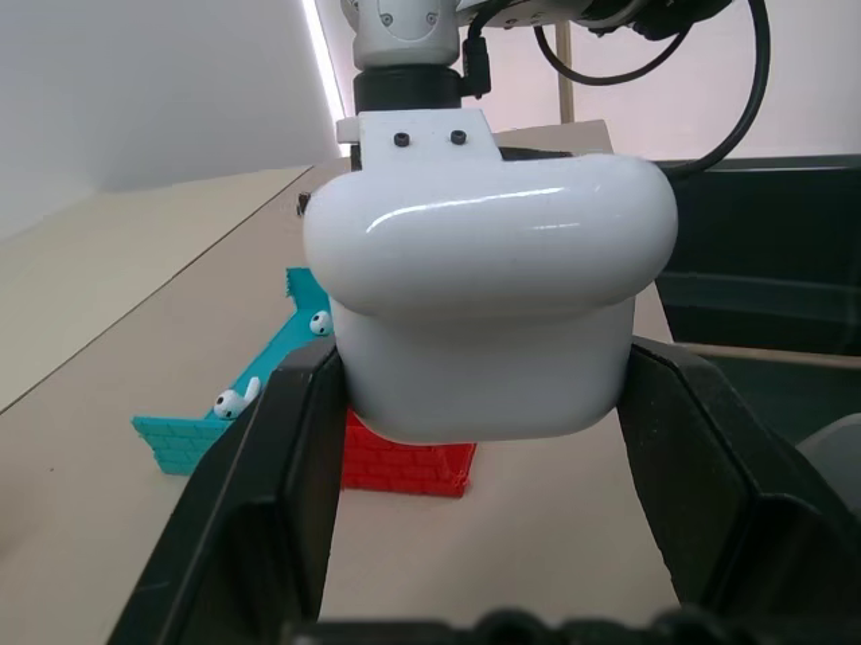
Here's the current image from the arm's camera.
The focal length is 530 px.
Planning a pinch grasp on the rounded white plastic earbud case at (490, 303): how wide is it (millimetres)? about 53 millimetres
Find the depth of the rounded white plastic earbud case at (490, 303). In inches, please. about 2.8 inches
